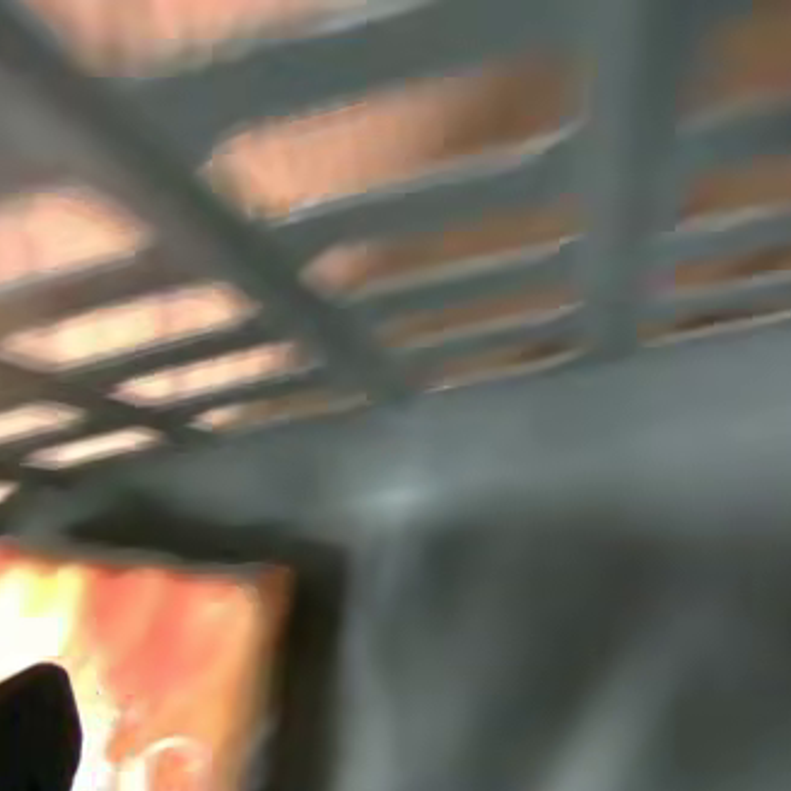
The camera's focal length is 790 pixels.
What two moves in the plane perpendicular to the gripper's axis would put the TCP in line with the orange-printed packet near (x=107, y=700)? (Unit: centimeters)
Left 5.5 centimeters / down 2.2 centimeters
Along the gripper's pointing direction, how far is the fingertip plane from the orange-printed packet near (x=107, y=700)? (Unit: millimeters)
Approx. 24 millimeters
